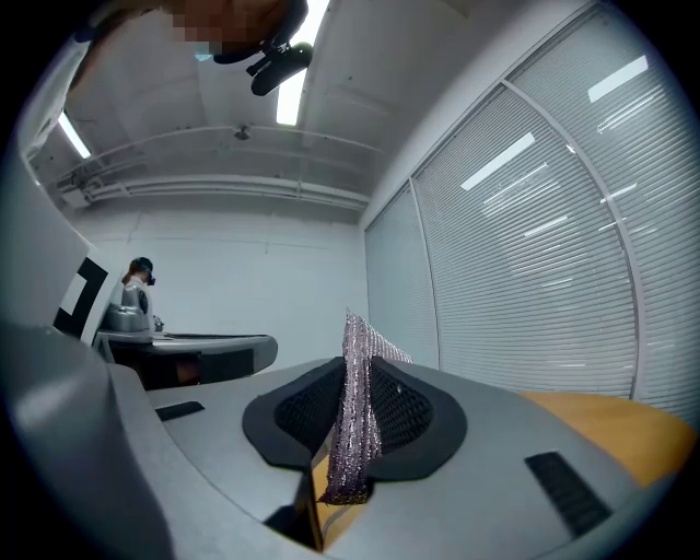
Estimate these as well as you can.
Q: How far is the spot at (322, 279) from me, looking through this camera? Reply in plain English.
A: 213 cm.
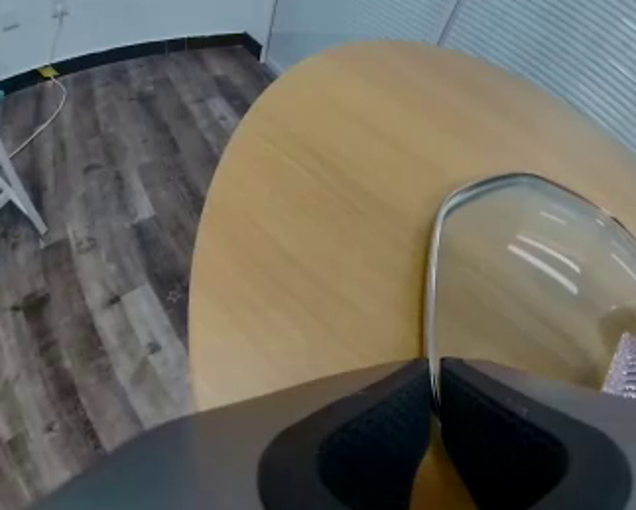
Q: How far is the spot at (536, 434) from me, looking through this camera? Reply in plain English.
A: 5 cm.
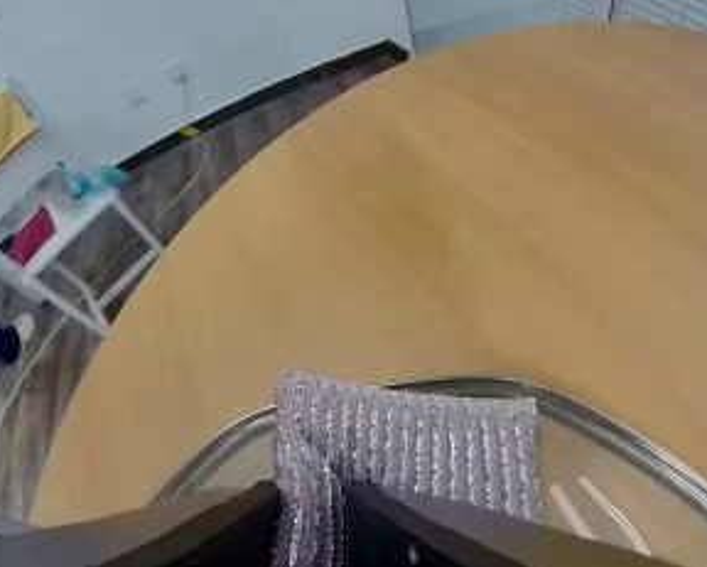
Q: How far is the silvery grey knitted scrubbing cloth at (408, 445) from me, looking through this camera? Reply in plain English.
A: 12 cm.
